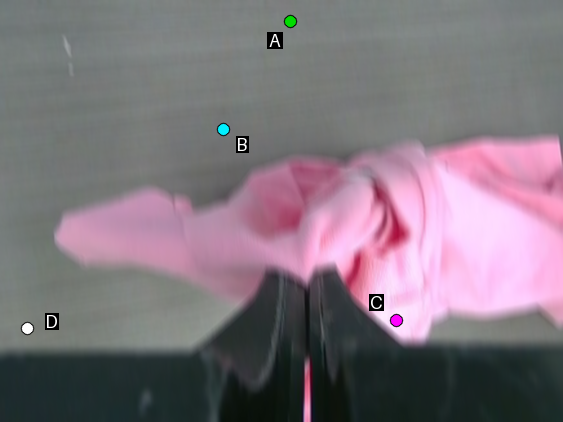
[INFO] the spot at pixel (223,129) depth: 39.7 cm
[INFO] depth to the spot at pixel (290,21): 41.2 cm
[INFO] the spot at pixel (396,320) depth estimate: 16.5 cm
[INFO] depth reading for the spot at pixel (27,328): 36.3 cm
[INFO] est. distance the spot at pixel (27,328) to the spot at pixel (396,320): 29.5 cm
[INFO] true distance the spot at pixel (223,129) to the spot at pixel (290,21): 10.7 cm
